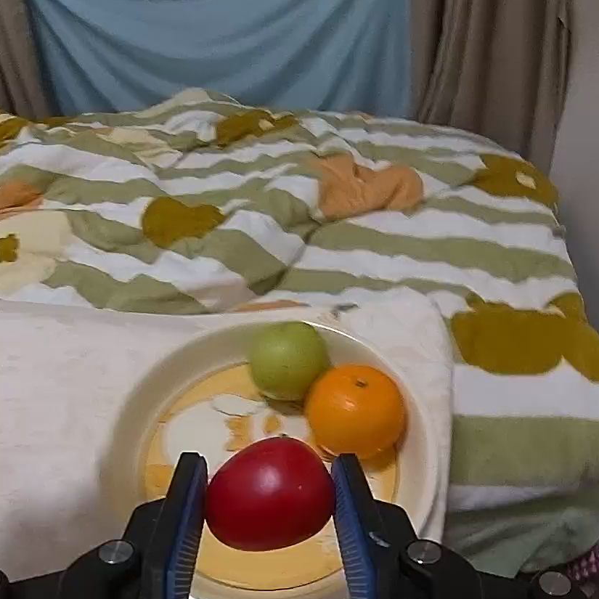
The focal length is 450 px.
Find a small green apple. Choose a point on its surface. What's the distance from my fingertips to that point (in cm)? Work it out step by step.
Where the fingertips would meet: at (268, 479), depth ~ 12.9 cm
Small green apple: at (287, 358), depth ~ 27.2 cm
Ahead = object depth - fingertip depth = 27.2 - 12.9 = 14.3 cm
Right of the fingertips ~ 1.3 cm
Down from the fingertips ~ -3.5 cm
Total distance = sqrt(ahead**2 + right**2 + down**2) = sqrt(14.3**2 + 1.3**2 + (-3.5)**2) = 14.8 cm
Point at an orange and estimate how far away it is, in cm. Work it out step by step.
Position in the image: (356, 411)
Edges: (306, 401), (406, 422)
Span in the image = sqrt((406 - 306)**2 + (422 - 401)**2) = 102 px
Real span ~ 6.0 cm
Depth = focal length * real span / span in the image = 450 * 6.0 / 102 = 26.5 cm
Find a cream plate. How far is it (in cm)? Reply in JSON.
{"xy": [135, 411], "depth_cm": 28.3}
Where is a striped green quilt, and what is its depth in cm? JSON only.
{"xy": [264, 222], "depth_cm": 68.1}
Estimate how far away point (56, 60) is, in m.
1.26
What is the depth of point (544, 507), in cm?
43.6
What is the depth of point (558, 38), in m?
0.73
